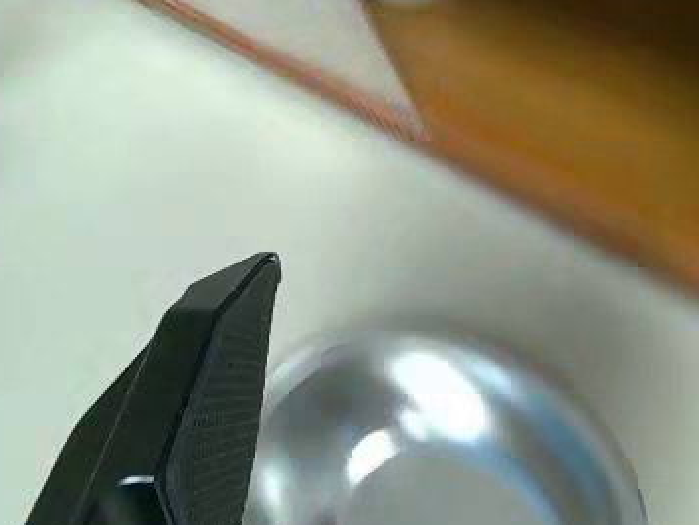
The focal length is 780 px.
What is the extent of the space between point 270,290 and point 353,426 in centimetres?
18.9

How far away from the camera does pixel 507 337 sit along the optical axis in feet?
0.922

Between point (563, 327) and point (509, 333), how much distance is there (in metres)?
0.020

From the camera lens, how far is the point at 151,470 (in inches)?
2.82

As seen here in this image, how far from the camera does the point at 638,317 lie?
0.862 ft

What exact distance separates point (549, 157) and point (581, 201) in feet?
0.071

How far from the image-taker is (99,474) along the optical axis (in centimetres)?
7.2

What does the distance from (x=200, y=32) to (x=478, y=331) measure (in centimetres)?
24.9

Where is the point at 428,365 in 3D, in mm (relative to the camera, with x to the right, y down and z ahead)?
(30, 38, 289)

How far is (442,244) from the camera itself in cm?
31.1

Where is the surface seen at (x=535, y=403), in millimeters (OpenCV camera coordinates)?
(64, 48, 265)

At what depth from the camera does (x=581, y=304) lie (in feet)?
0.900

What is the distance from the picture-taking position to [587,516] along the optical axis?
0.242 metres

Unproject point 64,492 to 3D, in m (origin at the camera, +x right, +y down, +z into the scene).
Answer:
(-0.025, 0.020, 0.072)

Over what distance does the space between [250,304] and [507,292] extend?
0.201m

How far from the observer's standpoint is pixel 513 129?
0.290 m

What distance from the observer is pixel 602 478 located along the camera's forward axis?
0.801 ft

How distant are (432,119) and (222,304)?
0.246 meters
